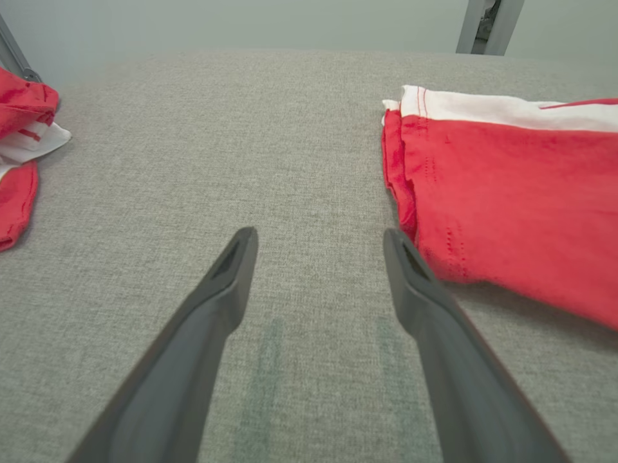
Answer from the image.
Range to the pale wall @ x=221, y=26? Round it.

about 62 cm

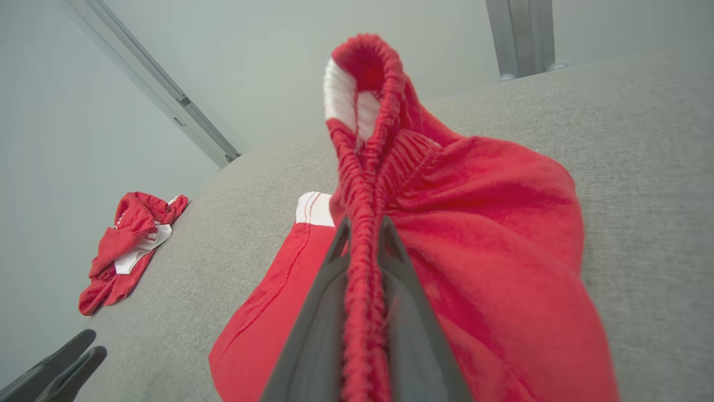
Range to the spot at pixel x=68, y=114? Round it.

about 69 cm

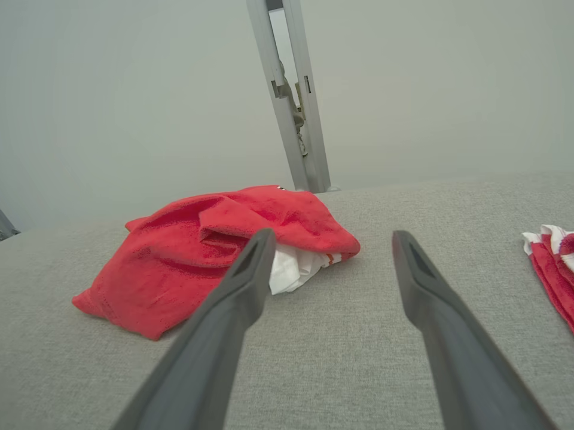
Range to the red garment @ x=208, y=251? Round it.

about 25 cm

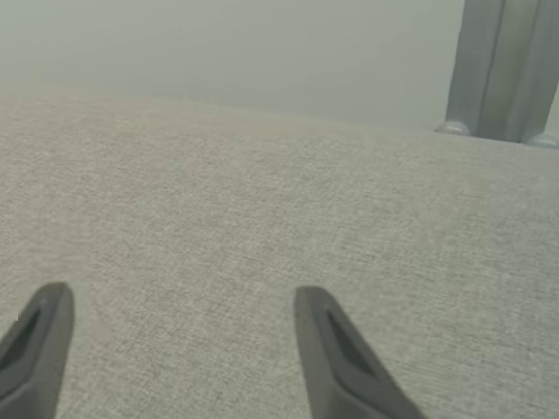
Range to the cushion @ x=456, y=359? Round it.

about 20 cm

